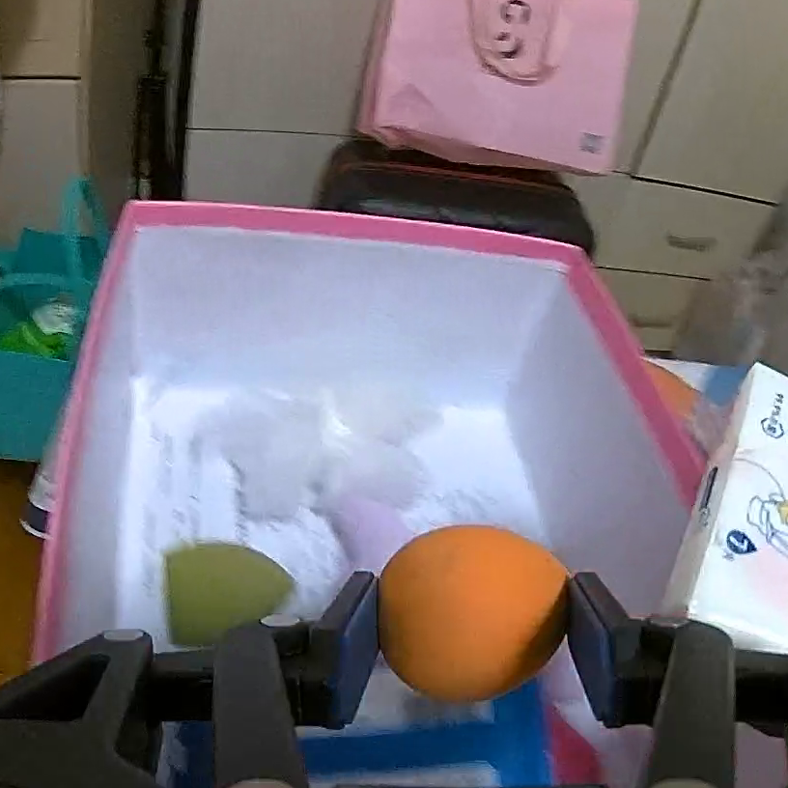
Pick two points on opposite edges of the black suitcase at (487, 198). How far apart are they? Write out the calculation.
True span ≈ 35.0 cm
Edges: (323, 169), (588, 216)
Apparent span = √((588 − 323)² + (216 − 169)²) = 269 px
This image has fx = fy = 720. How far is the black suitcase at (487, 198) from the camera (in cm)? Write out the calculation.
Distance = focal length × true span / apparent span = 720 × 35.0 / 269 = 93.7 cm
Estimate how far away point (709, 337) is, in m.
1.335
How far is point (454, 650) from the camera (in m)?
0.137
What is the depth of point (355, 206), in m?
0.823
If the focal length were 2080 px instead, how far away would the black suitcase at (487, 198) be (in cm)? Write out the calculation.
Distance = focal length × true span / apparent span = 2080 × 35.0 / 269 = 270.6 cm
